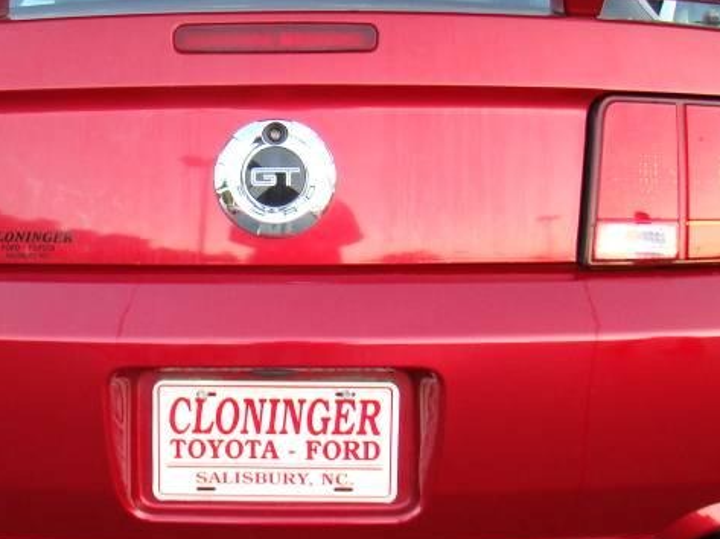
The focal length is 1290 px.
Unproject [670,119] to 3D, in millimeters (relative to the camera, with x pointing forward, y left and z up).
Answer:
(2112, -491, 239)

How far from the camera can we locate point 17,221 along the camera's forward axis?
201 centimetres

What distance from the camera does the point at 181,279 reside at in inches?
78.2

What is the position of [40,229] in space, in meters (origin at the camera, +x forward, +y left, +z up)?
(2.01, 0.50, 0.06)

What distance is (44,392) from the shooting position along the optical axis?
6.31 feet

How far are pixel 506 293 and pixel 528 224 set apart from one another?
0.39 ft

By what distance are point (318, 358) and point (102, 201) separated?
424 mm

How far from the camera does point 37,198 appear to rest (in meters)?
2.01

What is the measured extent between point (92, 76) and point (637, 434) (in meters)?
1.00

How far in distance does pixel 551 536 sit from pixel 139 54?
1.00 meters

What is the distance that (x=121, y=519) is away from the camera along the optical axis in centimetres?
199

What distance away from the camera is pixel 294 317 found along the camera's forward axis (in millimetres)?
1938

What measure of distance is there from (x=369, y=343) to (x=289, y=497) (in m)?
0.28

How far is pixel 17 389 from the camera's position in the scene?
193 cm

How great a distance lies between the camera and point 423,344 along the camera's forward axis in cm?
193

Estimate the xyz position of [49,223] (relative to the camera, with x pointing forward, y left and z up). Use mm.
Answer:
(2003, 489, 73)

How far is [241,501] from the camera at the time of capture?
1.98m

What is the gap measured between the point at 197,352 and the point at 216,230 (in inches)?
7.9
